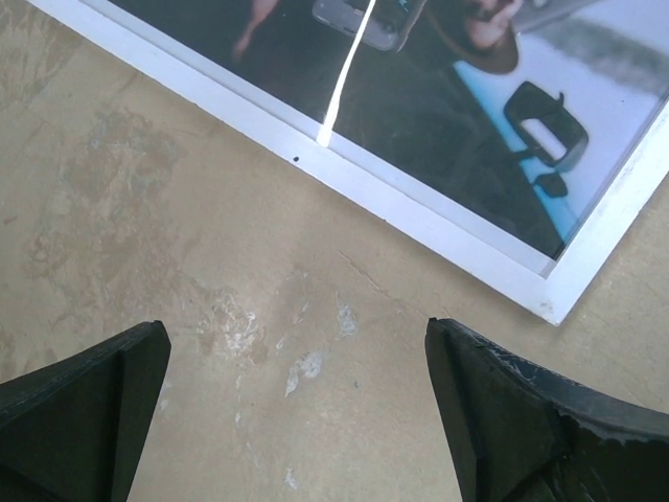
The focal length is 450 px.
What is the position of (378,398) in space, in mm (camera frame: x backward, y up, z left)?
(-280, -92, -27)

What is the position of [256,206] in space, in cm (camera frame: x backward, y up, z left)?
(-30.4, 3.0, 5.3)

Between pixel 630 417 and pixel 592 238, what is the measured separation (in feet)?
0.75

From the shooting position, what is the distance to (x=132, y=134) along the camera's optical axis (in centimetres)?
32.3

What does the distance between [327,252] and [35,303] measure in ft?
0.72

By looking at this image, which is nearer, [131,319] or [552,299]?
[552,299]

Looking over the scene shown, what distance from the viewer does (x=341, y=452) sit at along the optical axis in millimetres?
280

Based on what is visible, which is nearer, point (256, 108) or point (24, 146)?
point (256, 108)

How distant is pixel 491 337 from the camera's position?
27.5 centimetres

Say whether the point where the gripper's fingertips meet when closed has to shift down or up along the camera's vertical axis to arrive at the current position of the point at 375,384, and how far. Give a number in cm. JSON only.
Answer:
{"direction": "down", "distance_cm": 5.7}

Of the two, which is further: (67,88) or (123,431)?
(67,88)

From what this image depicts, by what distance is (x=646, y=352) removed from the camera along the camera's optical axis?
0.862ft

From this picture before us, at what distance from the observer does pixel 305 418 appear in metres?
0.28

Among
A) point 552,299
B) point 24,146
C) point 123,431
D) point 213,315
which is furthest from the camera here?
point 24,146

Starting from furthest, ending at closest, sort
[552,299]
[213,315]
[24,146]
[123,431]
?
[24,146] → [213,315] → [552,299] → [123,431]

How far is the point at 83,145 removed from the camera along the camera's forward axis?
0.33 meters

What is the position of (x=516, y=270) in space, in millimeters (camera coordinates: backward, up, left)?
(-277, -12, -111)

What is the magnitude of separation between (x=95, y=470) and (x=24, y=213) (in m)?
0.30

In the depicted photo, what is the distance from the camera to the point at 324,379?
0.939 feet

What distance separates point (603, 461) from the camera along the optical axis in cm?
6.3

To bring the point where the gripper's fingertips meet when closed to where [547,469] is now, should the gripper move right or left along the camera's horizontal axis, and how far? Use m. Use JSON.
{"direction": "right", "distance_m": 0.050}

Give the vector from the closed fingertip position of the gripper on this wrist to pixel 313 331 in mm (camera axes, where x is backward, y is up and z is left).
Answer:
(-143, -25, 2)

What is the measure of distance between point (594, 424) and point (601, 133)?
257mm

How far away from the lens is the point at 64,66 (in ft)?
1.11

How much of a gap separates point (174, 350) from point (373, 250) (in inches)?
5.97

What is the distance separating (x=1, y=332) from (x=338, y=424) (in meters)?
0.26

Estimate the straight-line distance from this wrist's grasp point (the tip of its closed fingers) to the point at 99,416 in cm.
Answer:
6.3
